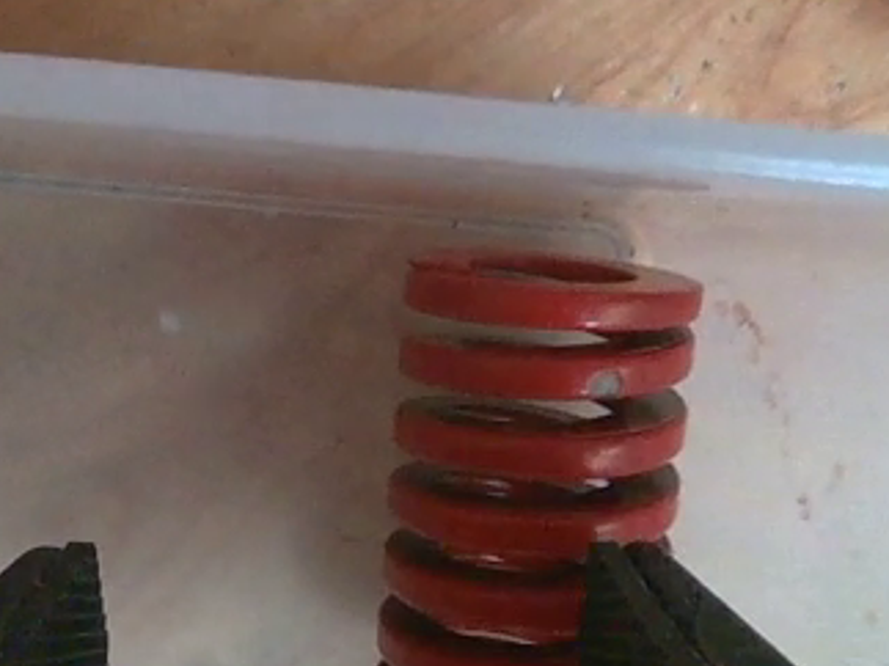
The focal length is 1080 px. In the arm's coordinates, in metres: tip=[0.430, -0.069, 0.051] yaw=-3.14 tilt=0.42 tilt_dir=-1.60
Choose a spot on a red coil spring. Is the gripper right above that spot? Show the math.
Red coil spring: pixel (532, 546)
Where the gripper would land: (337, 482)
Offset right in the picture ~ 0.017 m
Offset up in the picture ~ 0.004 m
Picture right, in the arm's axes = (cos(yaw), sin(yaw)) = (cos(-3.14), sin(-3.14)) = (-1.000, -0.002)
Picture up, in the arm's axes = (-sin(yaw), cos(yaw)) = (0.002, -1.000)
Move = offset right * picture right + offset up * picture up = 0.017 * (-1.000, -0.002) + 0.004 * (0.002, -1.000) = (-0.017, -0.004) m
Target = tip + move = (0.430, -0.069) + (-0.017, -0.004) = (0.413, -0.073) m
Length of the move = sqrt((-0.017)**2 + (-0.004)**2) = 0.017 m
Lined up (within 0.02 m)? 0.017 < 0.02, so yes
